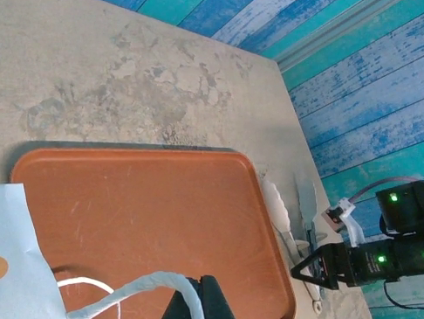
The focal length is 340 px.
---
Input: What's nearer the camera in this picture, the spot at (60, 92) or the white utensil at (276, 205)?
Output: the spot at (60, 92)
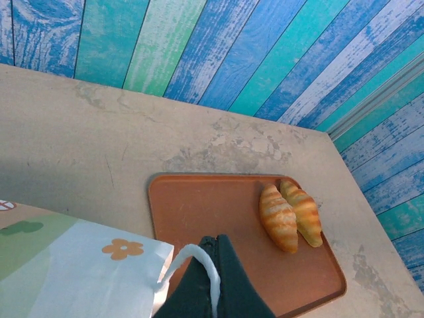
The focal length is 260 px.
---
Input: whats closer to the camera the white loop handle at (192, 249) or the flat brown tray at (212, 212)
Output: the white loop handle
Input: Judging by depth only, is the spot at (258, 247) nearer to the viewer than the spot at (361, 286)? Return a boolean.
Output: true
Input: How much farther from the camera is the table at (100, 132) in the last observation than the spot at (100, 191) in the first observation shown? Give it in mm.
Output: 101 mm
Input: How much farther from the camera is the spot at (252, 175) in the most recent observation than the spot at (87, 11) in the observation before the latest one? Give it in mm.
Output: 128 mm
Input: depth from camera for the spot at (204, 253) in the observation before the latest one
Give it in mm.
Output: 429 mm
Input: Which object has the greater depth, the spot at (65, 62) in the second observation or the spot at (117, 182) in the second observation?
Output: the spot at (65, 62) in the second observation
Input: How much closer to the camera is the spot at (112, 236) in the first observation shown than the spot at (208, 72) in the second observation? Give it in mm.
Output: 256 mm
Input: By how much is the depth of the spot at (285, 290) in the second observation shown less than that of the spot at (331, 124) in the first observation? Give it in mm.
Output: 391 mm
